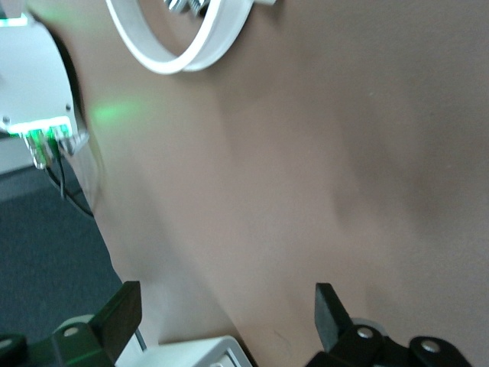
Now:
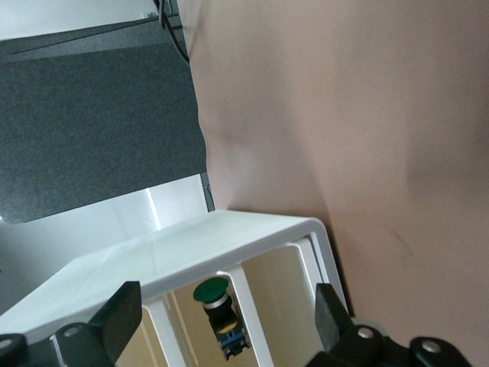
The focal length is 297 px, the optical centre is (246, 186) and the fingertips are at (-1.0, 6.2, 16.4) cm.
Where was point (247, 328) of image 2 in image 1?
out of view
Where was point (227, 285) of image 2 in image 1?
out of view
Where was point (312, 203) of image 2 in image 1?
[223, 322]
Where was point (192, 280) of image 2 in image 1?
out of view
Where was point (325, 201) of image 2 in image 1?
[231, 319]
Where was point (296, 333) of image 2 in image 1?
out of view
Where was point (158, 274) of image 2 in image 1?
out of view
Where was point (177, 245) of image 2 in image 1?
out of view
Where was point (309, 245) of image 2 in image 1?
[228, 360]
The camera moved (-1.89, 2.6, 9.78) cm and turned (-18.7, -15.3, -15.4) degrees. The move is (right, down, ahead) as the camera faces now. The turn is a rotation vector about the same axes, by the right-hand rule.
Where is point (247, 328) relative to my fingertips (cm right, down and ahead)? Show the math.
Match in image 1: out of view, so can't triangulate
Depth by eye ≈ 24.3 cm
Right of the camera = (x - centre x) * depth / focal length = (247 - 246) * 24.3 / 297 = 0.1 cm
Down from the camera = (y - centre y) * depth / focal length = (328 - 186) * 24.3 / 297 = 11.6 cm
From the fingertips = (right, down, depth) - fingertips = (0.1, 11.6, 24.3) - (-1.0, 6.2, 16.4) = (1.1, 5.4, 7.9) cm
Is that point where the fingertips would close? no
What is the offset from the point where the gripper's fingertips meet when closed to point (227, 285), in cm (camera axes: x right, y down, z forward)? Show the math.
Match in image 1: out of view, so can't triangulate
Depth by eye ≈ 30.8 cm
Right of the camera = (x - centre x) * depth / focal length = (227 - 246) * 30.8 / 297 = -2.0 cm
Down from the camera = (y - centre y) * depth / focal length = (285 - 186) * 30.8 / 297 = 10.3 cm
From the fingertips = (right, down, depth) - fingertips = (-2.0, 10.3, 30.8) - (-1.0, 6.2, 16.4) = (-1.0, 4.1, 14.4) cm
Is that point where the fingertips would close? no
